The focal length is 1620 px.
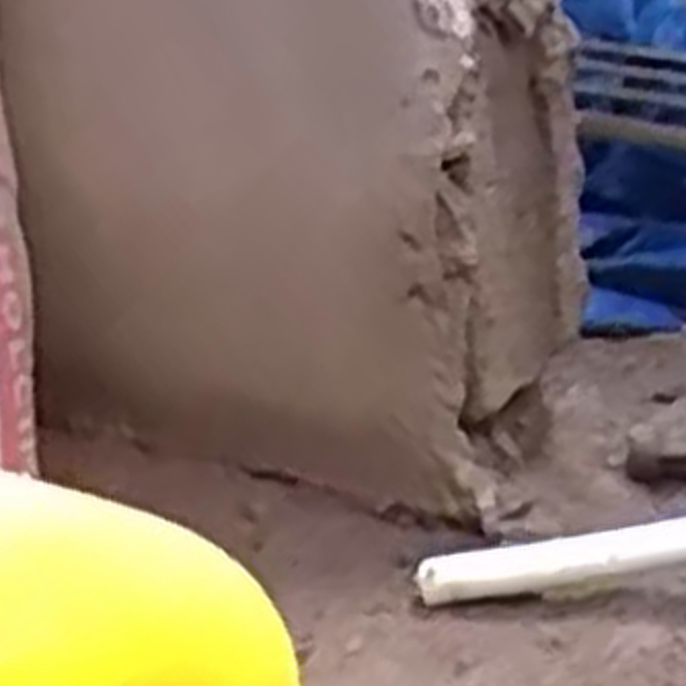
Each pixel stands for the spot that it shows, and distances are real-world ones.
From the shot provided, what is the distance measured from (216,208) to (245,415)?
111 mm

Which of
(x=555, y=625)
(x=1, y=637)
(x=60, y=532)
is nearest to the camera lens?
(x=1, y=637)

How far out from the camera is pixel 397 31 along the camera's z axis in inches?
28.06

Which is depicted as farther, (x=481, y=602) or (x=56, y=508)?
(x=481, y=602)

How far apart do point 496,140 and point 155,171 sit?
0.183 m

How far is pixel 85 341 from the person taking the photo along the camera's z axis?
901mm

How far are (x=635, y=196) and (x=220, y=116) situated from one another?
0.474 metres

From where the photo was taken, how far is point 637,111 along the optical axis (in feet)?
3.959

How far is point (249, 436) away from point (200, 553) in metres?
0.455

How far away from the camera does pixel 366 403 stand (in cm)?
81.1

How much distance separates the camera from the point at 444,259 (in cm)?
75.6

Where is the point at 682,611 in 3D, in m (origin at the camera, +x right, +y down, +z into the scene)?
(0.159, 0.125, 0.747)

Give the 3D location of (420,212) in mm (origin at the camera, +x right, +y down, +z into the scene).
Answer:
(36, -60, 748)

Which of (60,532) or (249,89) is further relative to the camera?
(249,89)

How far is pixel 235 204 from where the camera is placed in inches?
32.29

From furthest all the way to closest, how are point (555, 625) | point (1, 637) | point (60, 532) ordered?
1. point (555, 625)
2. point (60, 532)
3. point (1, 637)

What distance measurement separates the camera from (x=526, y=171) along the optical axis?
31.43 inches

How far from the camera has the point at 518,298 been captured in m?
0.794

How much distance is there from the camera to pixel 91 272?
0.890 m

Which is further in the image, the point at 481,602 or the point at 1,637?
the point at 481,602

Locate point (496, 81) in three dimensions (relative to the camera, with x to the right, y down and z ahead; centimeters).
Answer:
(7.3, -12.5, 77.4)

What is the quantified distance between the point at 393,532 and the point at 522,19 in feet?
0.866

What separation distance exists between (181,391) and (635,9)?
604mm
